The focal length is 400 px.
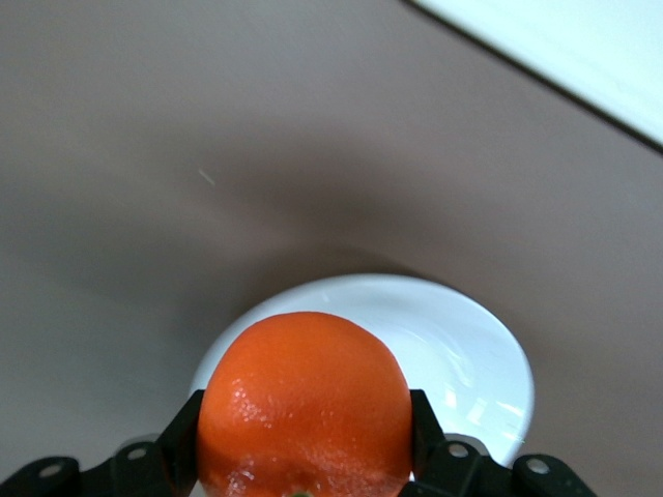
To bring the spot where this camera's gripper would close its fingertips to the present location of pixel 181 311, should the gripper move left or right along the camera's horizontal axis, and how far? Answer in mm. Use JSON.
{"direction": "left", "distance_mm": 88}

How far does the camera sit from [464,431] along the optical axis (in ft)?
0.99

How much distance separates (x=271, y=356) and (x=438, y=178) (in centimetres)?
15.8

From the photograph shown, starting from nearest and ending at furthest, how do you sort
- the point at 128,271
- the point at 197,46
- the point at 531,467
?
the point at 531,467
the point at 197,46
the point at 128,271

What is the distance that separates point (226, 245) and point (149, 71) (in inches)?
3.96

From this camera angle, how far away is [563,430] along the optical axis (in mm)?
329

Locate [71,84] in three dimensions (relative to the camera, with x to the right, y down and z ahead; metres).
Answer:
(-0.133, -0.085, 0.201)

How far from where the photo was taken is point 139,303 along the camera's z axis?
25.4 centimetres

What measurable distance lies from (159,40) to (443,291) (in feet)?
0.67

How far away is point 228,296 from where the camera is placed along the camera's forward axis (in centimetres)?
25.7

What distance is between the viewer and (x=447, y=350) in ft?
0.89

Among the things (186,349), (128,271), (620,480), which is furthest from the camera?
(620,480)

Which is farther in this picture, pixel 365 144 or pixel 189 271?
pixel 189 271

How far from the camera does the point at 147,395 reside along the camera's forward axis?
284mm

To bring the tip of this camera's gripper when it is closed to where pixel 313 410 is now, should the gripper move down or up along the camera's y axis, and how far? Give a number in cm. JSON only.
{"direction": "up", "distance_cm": 1.8}

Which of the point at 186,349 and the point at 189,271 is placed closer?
the point at 189,271

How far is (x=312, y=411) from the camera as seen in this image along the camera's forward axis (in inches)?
4.46

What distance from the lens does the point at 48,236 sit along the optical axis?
23.2 cm

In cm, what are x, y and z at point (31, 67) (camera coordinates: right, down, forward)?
(-14.9, -9.1, 19.6)

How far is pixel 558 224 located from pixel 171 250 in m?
0.24

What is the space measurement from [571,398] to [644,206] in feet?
0.52

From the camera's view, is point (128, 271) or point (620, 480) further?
point (620, 480)

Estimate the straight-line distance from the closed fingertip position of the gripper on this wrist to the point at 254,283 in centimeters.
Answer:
10.8

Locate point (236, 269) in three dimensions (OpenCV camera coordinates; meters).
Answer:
(-0.061, 0.010, 0.249)

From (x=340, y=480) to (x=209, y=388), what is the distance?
0.159 feet

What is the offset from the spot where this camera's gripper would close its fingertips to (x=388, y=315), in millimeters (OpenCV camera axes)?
(45, -22, 95)

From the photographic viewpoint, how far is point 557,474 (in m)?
0.10
